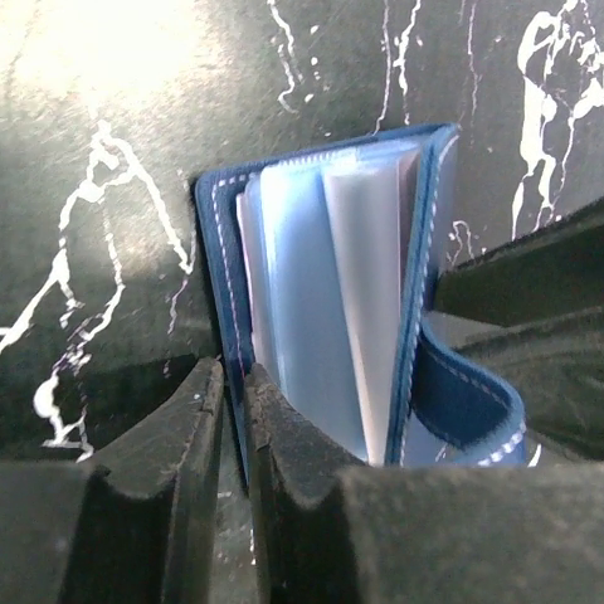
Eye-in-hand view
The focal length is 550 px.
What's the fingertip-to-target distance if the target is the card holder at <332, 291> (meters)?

0.036 metres.

